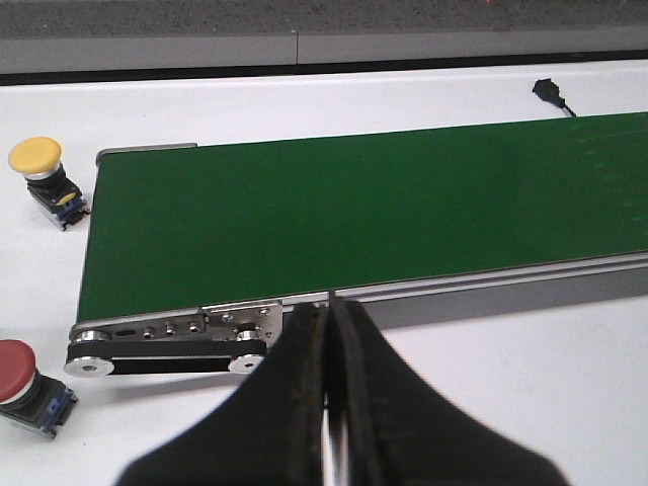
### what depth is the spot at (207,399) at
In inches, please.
Roughly 13.9 in

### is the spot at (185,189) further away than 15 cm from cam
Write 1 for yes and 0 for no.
1

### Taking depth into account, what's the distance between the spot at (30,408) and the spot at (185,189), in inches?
Roughly 6.8 in

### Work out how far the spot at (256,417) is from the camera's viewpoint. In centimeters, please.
Roughly 7.0 cm

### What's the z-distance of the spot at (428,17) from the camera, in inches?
Roughly 21.6 in

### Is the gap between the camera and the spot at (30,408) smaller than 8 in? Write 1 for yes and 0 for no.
0

